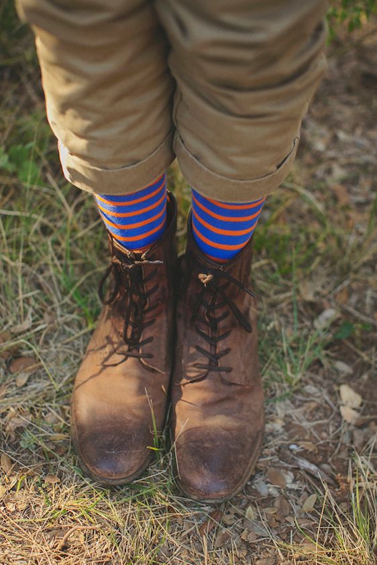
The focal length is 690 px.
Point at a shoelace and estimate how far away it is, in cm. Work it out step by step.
Pixel: (133, 300)
Edge pixels: (130, 253), (135, 356)
Apparent span = sqrt((135 - 130)**2 + (356 - 253)**2) = 103 px
Real span ~ 12.1 cm
Depth = focal length * real span / apparent span = 690 * 12.1 / 103 = 81.1 cm
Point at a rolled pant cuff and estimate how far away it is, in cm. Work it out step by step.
Pixel: (230, 185)
Edge pixels: (182, 173), (282, 181)
Apparent span = sqrt((282 - 182)**2 + (181 - 173)**2) = 100 px
Real span ~ 9.7 cm
Depth = focal length * real span / apparent span = 690 * 9.7 / 100 = 66.9 cm
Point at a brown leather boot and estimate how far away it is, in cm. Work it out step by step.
Pixel: (127, 362)
Edge pixels: (103, 481), (170, 194)
Apparent span = sqrt((170 - 103)**2 + (481 - 194)**2) = 295 px
Real span ~ 34.8 cm
Depth = focal length * real span / apparent span = 690 * 34.8 / 295 = 81.4 cm
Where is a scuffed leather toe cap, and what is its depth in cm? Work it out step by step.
Pixel: (214, 464)
Edge pixels: (176, 474), (259, 452)
Apparent span = sqrt((259 - 176)**2 + (474 - 452)**2) = 86 px
Real span ~ 9.7 cm
Depth = focal length * real span / apparent span = 690 * 9.7 / 86 = 77.8 cm
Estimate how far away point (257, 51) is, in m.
0.55
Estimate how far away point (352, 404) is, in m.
0.91
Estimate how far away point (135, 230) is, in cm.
75.9
